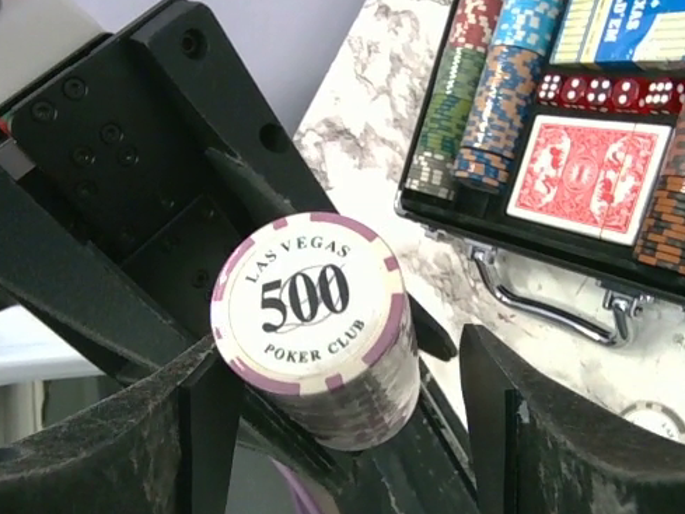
1. How far off is the red-backed deck at x=586, y=174 from whoever took this picture?
It's roughly 34.0cm from the lens.
2. Which is closest to the camera between pixel x=205, y=328 and pixel x=17, y=79?
Pixel x=17, y=79 is closer to the camera.
3. Say the depth of pixel x=208, y=76.
It's roughly 16.8cm from the lens.
4. What's the depth to pixel x=682, y=227?
It's 26.9cm away.
5. Depth reading at pixel x=583, y=493?
It's roughly 6.0cm from the lens.
6. Is the camera more than 4.6cm away from pixel x=526, y=385? True or false?
True
7. Now find how far pixel x=205, y=328 is from the red-backed deck at x=586, y=174.
Just about 23.9cm.
